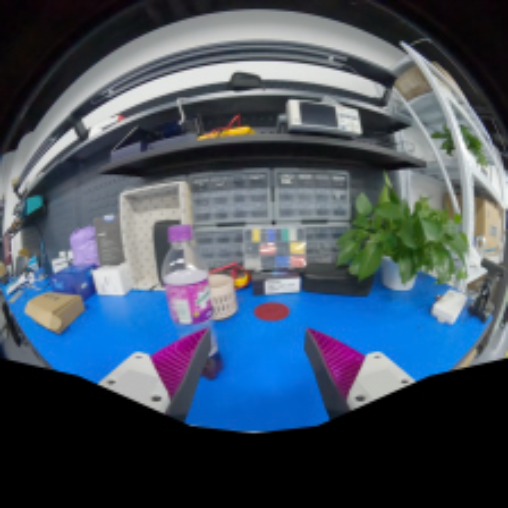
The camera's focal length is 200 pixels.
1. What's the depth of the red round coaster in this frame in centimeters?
47.5
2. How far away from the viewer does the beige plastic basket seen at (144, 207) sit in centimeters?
62.7
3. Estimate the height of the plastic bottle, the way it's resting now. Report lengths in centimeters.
23.2
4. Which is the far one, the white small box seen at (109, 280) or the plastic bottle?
white small box
